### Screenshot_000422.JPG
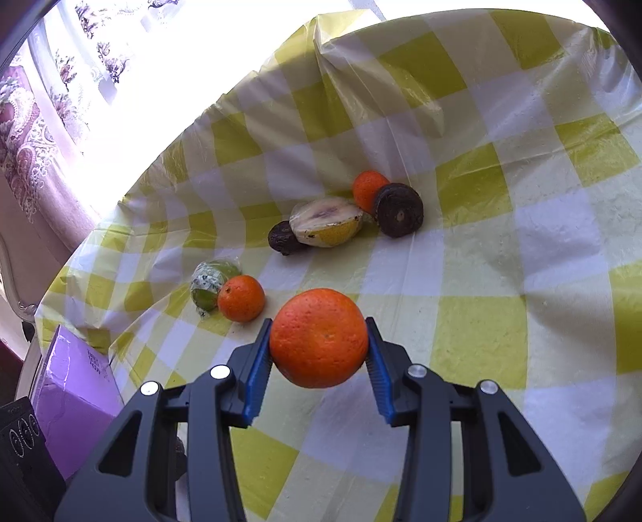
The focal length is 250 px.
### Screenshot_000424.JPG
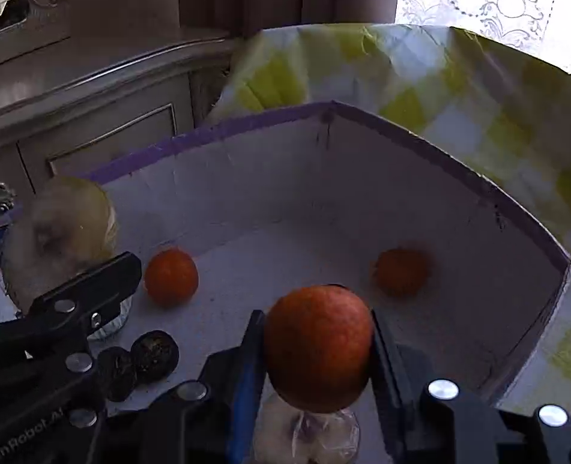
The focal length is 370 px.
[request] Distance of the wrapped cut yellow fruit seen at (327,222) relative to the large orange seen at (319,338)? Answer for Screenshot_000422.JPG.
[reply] Approx. 0.121 m.
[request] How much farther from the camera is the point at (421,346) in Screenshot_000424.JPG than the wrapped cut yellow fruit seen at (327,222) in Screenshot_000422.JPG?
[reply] 0.067 m.
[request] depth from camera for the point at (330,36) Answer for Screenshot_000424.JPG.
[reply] Approx. 0.312 m.
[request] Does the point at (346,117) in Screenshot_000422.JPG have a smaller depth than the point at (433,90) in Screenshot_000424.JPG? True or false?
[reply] True.
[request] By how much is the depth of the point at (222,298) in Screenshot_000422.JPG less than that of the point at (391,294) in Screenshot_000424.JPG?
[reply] 0.100 m.
